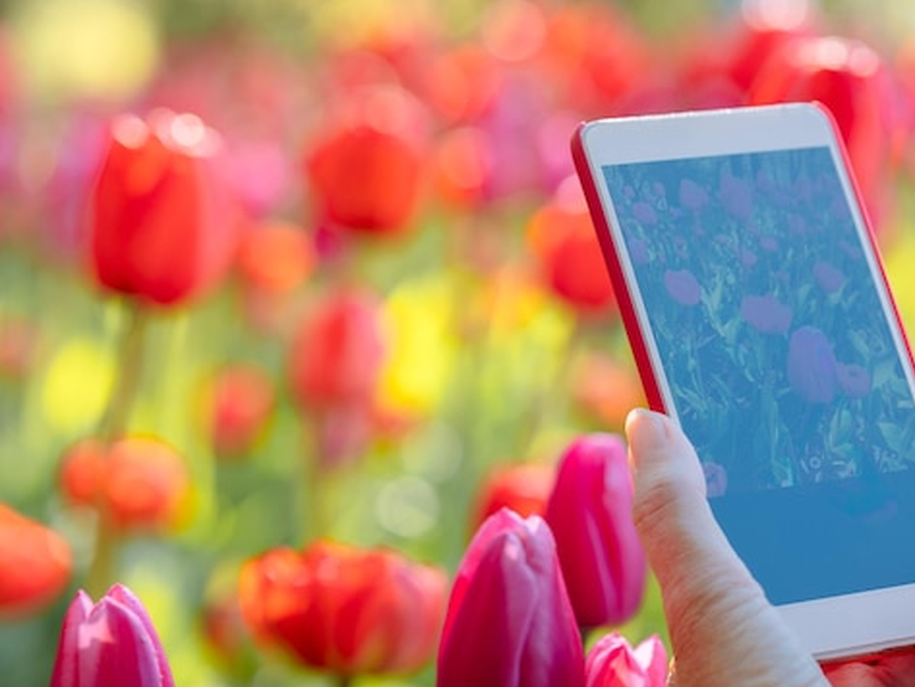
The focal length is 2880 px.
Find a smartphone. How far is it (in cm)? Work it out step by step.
Position in the image: (786, 366)
Opposite edges: (670, 115), (914, 645)
Span in the image = √((914 - 670)² + (645 - 115)²) = 583 px
True span ≈ 14.9 cm
Distance = focal length × true span / span in the image = 2880 × 14.9 / 583 = 73.6 cm
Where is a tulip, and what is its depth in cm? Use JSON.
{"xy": [509, 645], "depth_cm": 68.0}
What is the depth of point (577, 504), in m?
0.74
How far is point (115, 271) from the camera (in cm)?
91.0
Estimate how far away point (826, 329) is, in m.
0.75
